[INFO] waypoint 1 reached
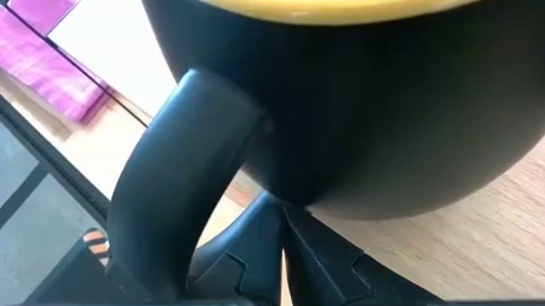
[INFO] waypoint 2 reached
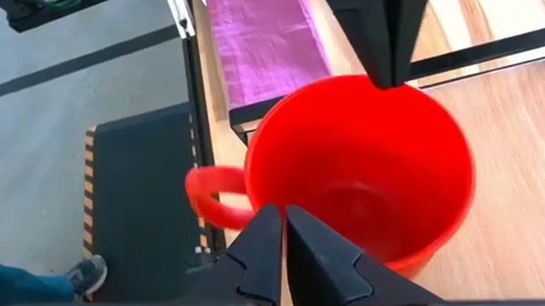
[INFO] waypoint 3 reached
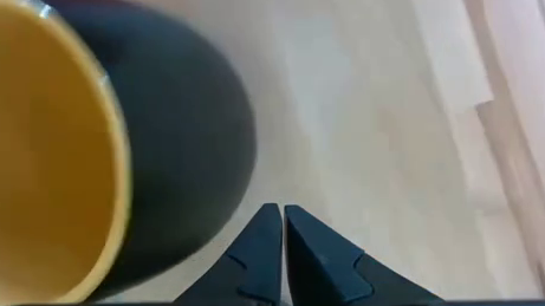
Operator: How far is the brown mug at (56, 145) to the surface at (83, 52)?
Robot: 6.2 cm
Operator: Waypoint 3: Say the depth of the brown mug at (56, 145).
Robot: 13.3 cm
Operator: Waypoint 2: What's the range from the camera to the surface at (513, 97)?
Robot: 23.7 cm
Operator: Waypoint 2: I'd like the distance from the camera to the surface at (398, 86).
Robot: 15.4 cm
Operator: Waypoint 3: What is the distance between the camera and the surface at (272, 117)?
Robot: 18.5 cm
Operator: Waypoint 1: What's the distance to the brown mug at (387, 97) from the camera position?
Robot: 6.6 cm
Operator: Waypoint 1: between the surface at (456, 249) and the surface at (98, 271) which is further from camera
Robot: The surface at (98, 271)
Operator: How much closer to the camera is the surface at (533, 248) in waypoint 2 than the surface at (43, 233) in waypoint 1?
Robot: 107.5 cm
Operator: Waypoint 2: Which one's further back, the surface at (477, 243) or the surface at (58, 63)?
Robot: The surface at (58, 63)
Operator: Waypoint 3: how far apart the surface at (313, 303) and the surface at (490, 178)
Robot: 27.4 cm
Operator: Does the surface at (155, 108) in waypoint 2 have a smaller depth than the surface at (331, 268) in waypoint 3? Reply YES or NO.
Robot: NO
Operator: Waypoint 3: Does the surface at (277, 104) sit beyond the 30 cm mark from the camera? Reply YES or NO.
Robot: NO
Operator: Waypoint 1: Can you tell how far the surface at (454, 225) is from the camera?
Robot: 13.5 cm
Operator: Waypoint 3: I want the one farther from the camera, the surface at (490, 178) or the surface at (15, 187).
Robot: The surface at (490, 178)
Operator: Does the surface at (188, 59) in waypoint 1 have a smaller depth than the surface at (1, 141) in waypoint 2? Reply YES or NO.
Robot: YES
